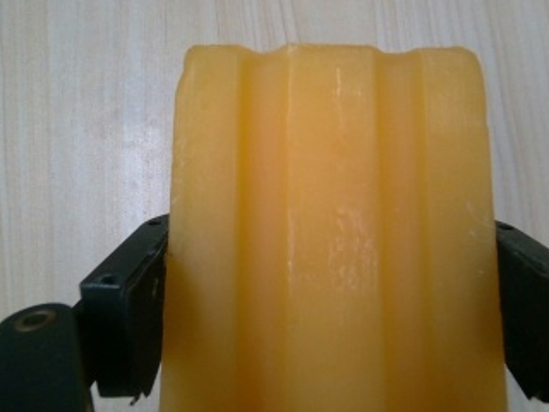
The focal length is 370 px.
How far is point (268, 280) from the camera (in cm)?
7.4
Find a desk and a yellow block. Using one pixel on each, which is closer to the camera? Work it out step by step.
Desk: pixel (43, 129), depth ≈ 17.3 cm
Yellow block: pixel (326, 224), depth ≈ 7.4 cm
Comparison: 7.4 < 17.3
Closer: yellow block
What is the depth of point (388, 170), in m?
0.08
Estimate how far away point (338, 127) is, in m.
0.08
